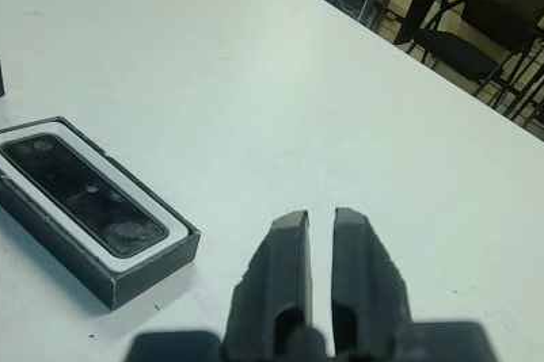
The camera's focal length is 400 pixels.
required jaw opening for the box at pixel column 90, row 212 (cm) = 5.3
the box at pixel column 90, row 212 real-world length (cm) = 10.9
